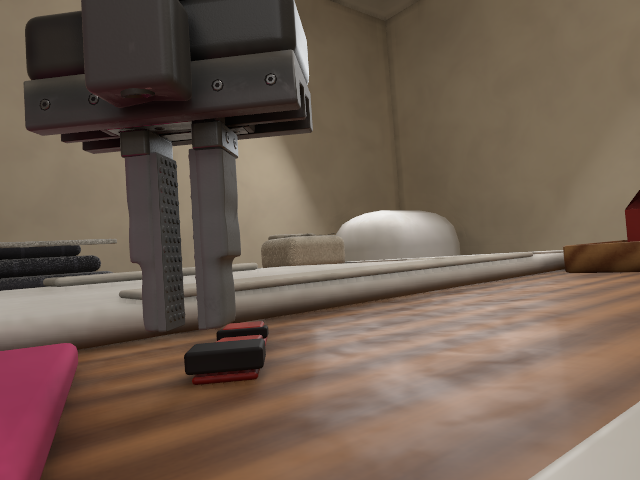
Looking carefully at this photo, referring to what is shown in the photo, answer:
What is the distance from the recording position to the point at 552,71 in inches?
116.91

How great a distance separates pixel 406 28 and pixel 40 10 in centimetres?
270.2

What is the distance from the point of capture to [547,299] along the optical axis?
1.462 ft

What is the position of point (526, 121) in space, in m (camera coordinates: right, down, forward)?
(1.389, -0.797, 3.115)

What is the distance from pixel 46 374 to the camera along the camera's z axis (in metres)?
0.188

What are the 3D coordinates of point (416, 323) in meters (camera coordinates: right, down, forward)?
(0.075, 0.065, 0.360)

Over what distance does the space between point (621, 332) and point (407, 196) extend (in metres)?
3.751

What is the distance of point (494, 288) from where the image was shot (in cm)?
59.1

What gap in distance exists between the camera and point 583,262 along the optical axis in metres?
0.730

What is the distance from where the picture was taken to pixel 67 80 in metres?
0.184

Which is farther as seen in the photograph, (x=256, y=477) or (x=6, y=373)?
(x=6, y=373)

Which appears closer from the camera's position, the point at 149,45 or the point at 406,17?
the point at 149,45

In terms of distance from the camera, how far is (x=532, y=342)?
0.263 metres

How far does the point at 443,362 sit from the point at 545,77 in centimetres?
330.2

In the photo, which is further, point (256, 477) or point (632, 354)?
point (632, 354)

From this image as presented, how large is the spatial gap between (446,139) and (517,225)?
891 millimetres

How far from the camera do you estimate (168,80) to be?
15.8 centimetres

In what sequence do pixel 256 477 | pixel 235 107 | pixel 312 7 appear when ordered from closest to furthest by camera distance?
pixel 256 477, pixel 235 107, pixel 312 7

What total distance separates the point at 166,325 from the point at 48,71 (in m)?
0.112

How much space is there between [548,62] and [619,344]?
3.271m

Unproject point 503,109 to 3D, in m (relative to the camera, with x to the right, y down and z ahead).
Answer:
(1.284, -0.913, 3.241)

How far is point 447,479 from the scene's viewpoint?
0.379ft

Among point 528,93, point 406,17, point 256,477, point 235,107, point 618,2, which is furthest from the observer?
point 406,17
